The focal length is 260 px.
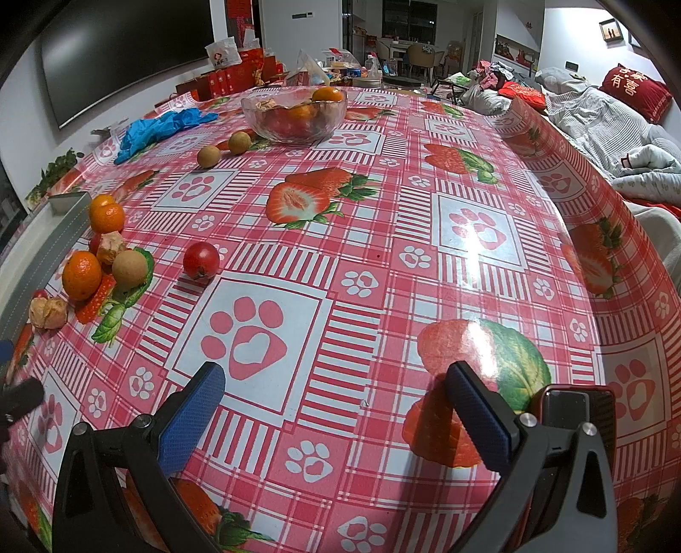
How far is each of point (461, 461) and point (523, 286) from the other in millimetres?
117

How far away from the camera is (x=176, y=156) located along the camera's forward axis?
0.27 metres

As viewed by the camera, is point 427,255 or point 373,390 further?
point 427,255

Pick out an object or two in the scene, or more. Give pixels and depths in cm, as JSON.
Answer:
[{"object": "brown fruit", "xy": [130, 263], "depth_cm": 13.4}, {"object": "red tomato", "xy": [201, 259], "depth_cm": 13.3}]

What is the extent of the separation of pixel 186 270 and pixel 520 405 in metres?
0.20

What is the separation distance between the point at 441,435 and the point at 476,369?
37 mm

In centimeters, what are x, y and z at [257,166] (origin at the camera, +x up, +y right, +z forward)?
(12.1, -7.4, 22.8)

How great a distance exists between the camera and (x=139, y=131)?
343 millimetres

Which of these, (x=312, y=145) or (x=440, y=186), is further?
(x=312, y=145)

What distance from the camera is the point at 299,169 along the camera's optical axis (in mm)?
220

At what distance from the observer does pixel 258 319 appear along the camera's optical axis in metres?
0.13

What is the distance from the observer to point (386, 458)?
90mm

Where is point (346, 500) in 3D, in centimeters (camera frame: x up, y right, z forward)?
(-8.4, 0.5, 8.0)

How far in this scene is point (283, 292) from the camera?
0.14m

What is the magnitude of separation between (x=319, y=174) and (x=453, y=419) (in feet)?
0.68

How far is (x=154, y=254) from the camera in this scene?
162 millimetres

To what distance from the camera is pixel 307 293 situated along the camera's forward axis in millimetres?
139

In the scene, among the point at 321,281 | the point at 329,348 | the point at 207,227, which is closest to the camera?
the point at 329,348
